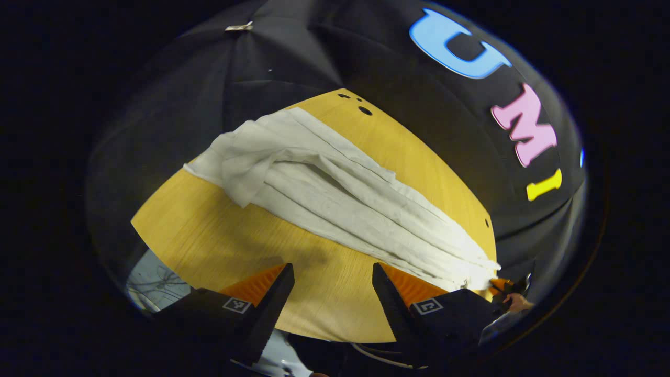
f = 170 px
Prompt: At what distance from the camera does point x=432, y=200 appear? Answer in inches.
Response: 14.5in

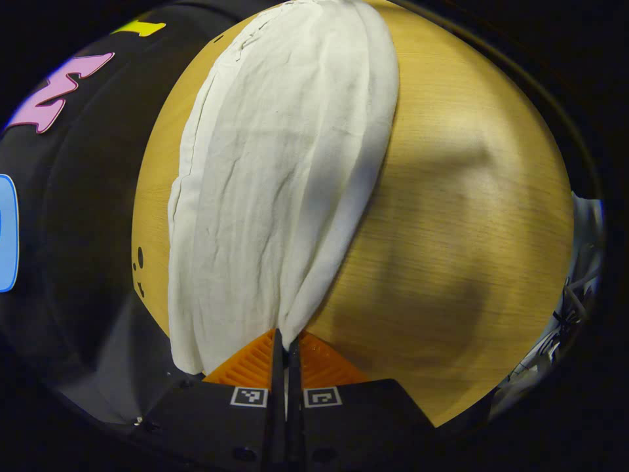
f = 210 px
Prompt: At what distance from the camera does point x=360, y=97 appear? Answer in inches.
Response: 4.0in

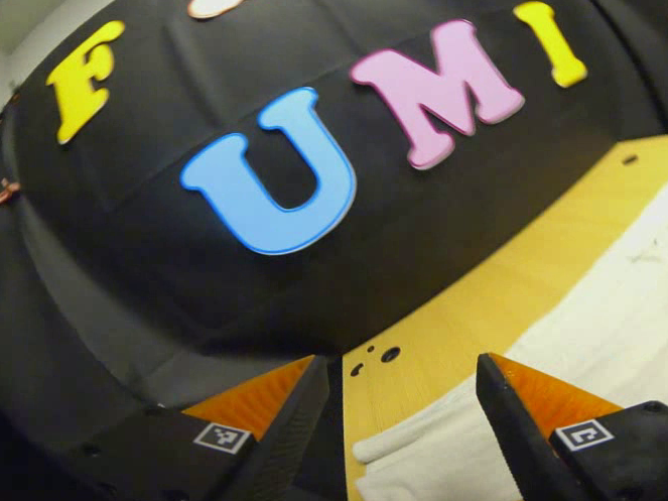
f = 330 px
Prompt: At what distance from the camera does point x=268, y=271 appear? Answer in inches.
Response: 26.7in

